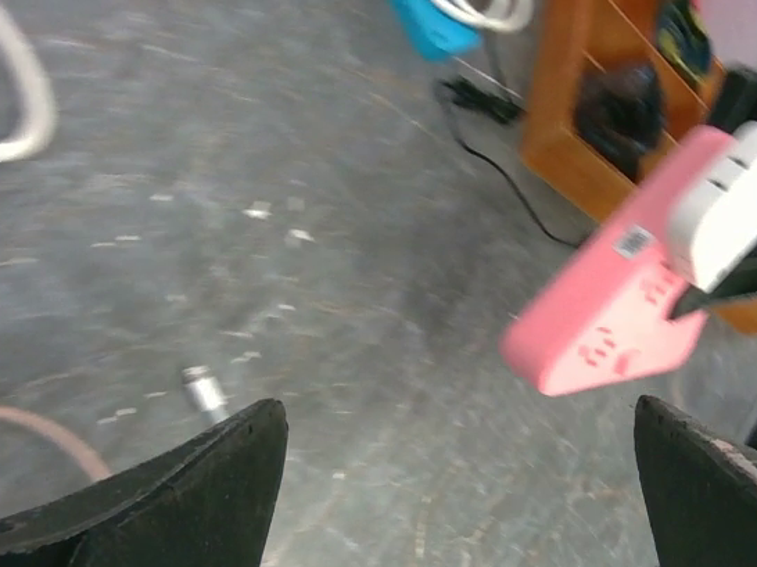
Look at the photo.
Find the left/right offset of the pink power strip seen at (592, 338) relative to the tips of the gripper. Use centimetres. -> 6.0 to the right
